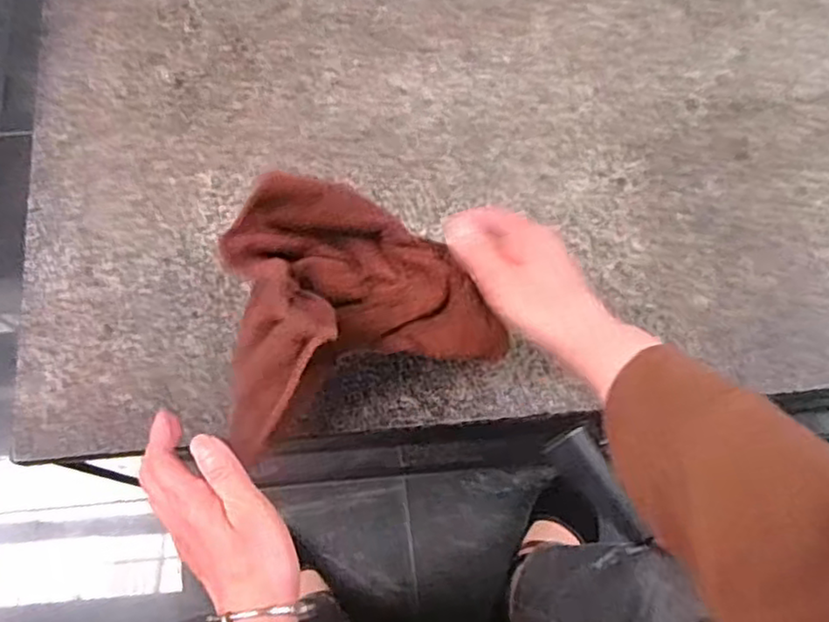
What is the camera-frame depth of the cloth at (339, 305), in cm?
44.2
